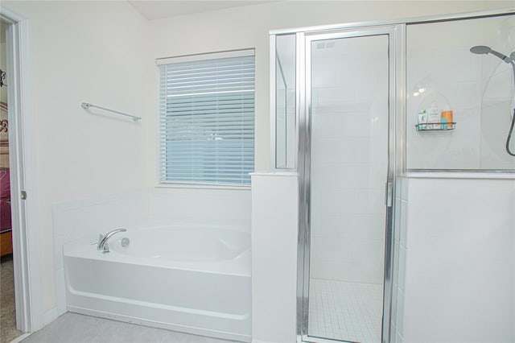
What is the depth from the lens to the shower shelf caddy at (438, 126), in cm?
162.1
